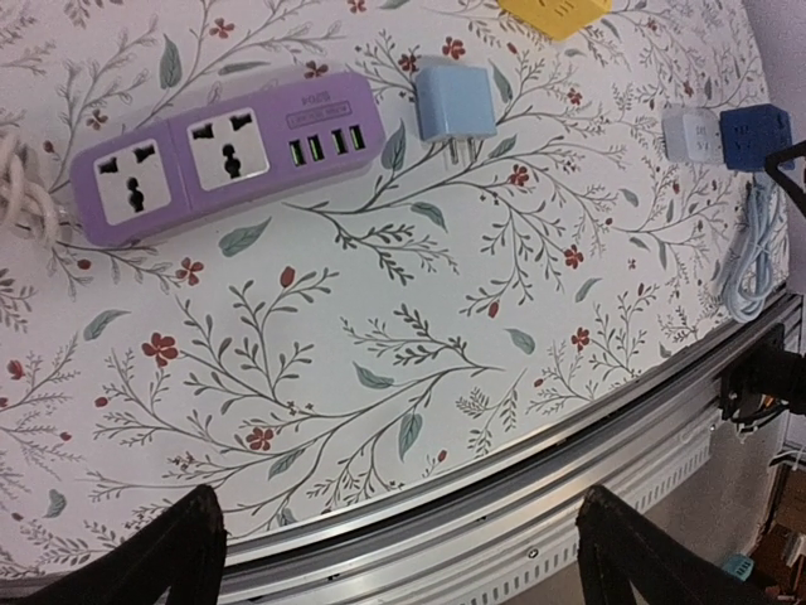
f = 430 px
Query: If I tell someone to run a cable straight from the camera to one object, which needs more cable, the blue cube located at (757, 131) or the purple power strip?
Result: the blue cube
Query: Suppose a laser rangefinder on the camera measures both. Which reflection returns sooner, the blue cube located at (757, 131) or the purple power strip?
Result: the purple power strip
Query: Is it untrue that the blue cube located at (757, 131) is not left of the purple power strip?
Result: no
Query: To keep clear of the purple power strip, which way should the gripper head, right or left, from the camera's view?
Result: right
